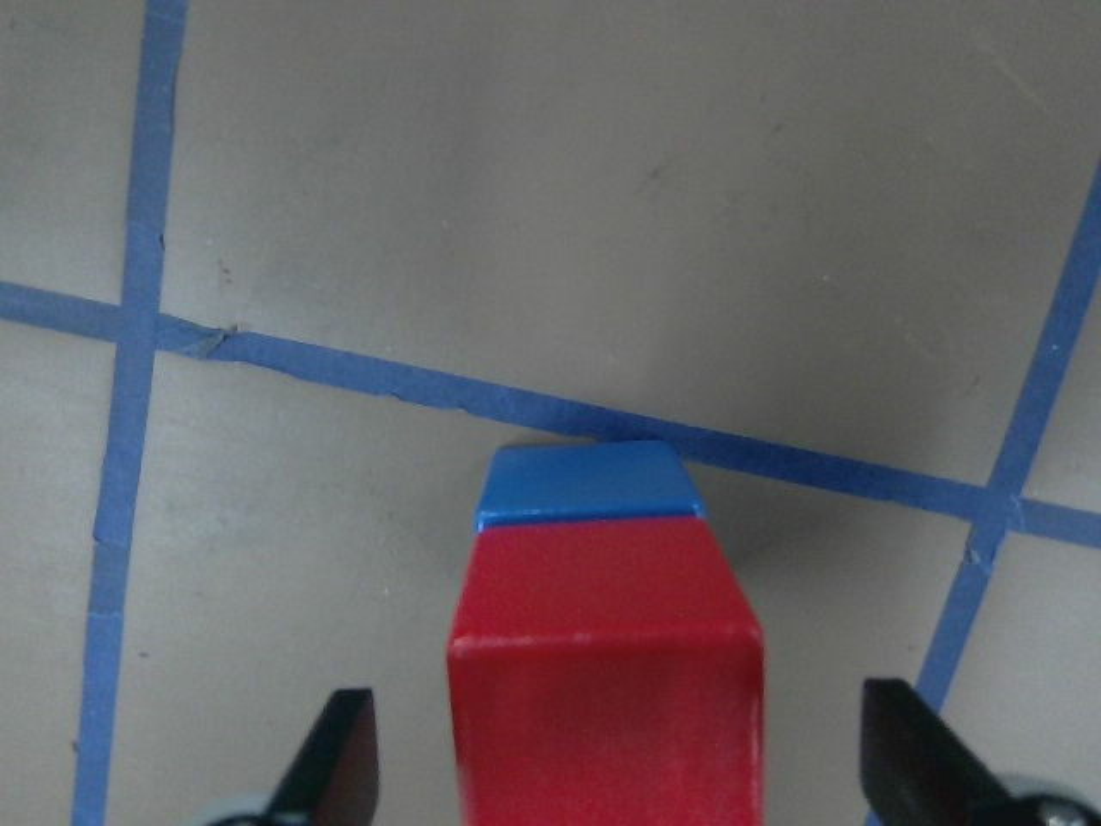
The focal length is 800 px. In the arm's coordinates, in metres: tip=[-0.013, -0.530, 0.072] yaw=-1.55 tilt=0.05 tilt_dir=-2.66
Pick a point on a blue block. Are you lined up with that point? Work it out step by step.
Blue block: pixel (616, 480)
Going straight down, the gripper lands at: (612, 701)
Error right in the picture ≈ 0.004 m
Error up in the picture ≈ 0.038 m
Picture right, in the arm's axes = (cos(yaw), sin(yaw)) = (cos(-1.55), sin(-1.55)) = (0.021, -1.000)
Picture up, in the arm's axes = (-sin(yaw), cos(yaw)) = (1.000, 0.021)
Move = error right * picture right + error up * picture up = 0.004 * (0.021, -1.000) + 0.038 * (1.000, 0.021) = (0.038, -0.003) m
New position = tip + move = (-0.013, -0.530) + (0.038, -0.003) = (0.025, -0.533) m
Distance to move = sqrt(0.038^2 + (-0.003)^2) = 0.038 m
Lined up (within 0.02 m)? 0.038 >= 0.02, so no
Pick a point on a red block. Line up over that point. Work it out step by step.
Red block: pixel (606, 653)
Going straight down, the gripper lands at: (612, 701)
Error right in the picture ≈ -0.003 m
Error up in the picture ≈ 0.025 m
Picture right, in the arm's axes = (cos(yaw), sin(yaw)) = (cos(-1.55), sin(-1.55)) = (0.021, -1.000)
Picture up, in the arm's axes = (-sin(yaw), cos(yaw)) = (1.000, 0.021)
Move = error right * picture right + error up * picture up = -0.003 * (0.021, -1.000) + 0.025 * (1.000, 0.021) = (0.025, 0.004) m
New position = tip + move = (-0.013, -0.530) + (0.025, 0.004) = (0.012, -0.526) m
Distance to move = sqrt(0.025^2 + 0.004^2) = 0.025 m
Lined up before the move (within 0.02 m)? 0.025 >= 0.02, so no
